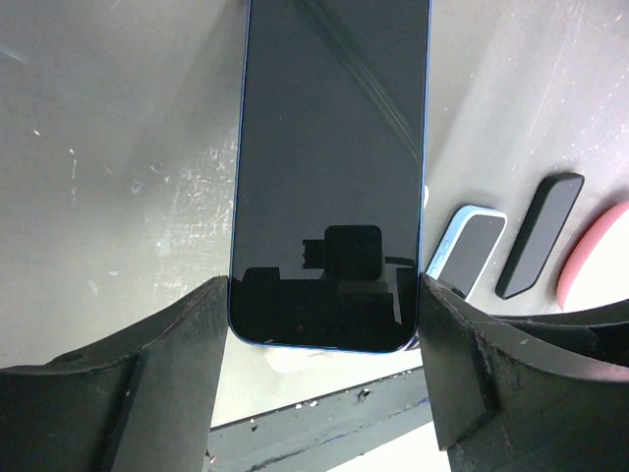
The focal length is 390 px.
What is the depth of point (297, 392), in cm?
31.3
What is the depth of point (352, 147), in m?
0.140
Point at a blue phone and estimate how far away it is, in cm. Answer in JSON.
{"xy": [475, 231], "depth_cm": 32.7}
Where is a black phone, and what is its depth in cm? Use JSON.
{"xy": [326, 245], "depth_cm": 14.1}
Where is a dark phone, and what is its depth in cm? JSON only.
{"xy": [557, 191], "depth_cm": 38.8}
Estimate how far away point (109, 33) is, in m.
0.135
